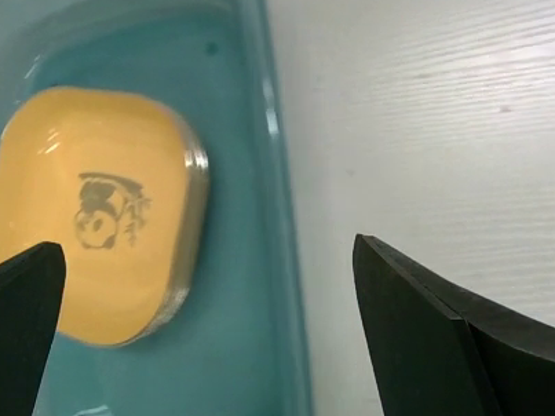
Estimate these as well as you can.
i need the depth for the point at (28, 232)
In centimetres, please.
That's 34.5 centimetres.
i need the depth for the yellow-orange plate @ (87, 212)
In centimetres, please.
That's 34.6 centimetres.
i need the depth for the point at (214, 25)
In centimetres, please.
That's 34.2 centimetres.
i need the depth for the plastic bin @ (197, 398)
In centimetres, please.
That's 34.1 centimetres.
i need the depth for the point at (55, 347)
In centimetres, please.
That's 37.4 centimetres.
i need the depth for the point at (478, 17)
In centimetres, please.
That's 29.7 centimetres.
